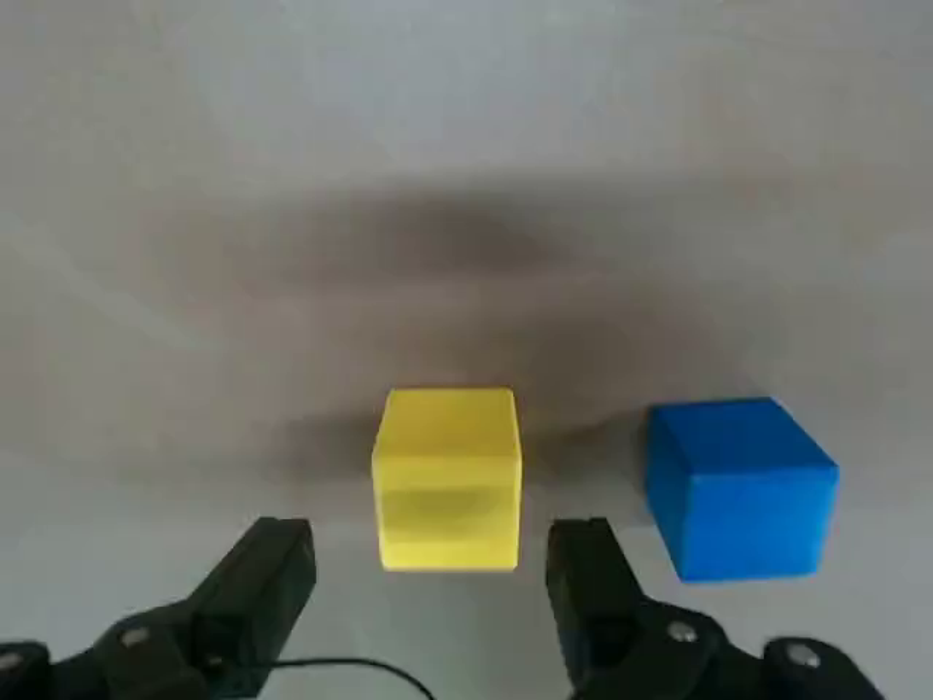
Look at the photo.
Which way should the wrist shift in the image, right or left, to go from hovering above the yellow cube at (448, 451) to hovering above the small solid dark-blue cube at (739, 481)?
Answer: right
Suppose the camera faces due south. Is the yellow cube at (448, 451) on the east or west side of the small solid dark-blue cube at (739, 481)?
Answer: east
